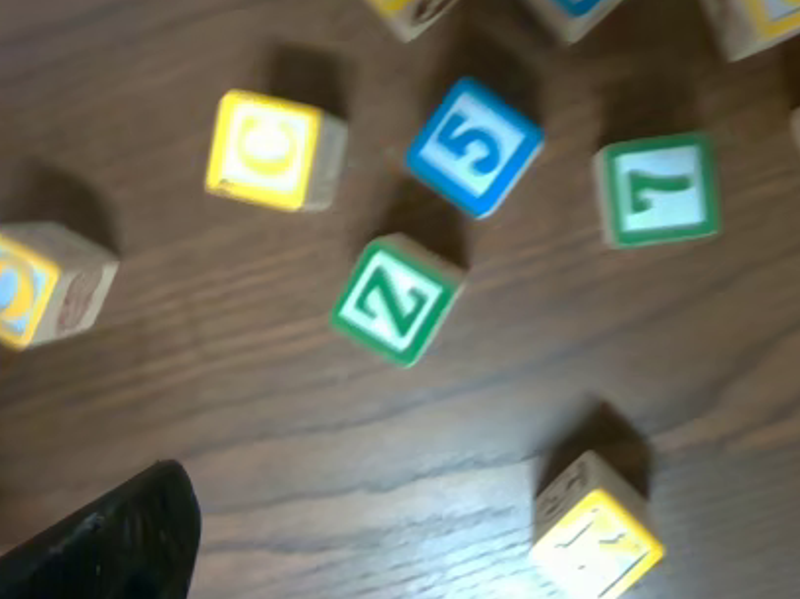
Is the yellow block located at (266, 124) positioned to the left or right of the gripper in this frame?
left
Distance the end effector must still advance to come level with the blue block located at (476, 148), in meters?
0.113 meters
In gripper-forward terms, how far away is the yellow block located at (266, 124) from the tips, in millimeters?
118 millimeters
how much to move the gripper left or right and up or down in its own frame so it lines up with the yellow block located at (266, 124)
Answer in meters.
left by 0.070 meters, up by 0.031 meters
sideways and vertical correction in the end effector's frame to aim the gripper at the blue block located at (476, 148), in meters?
left by 0.007 meters, up by 0.025 meters
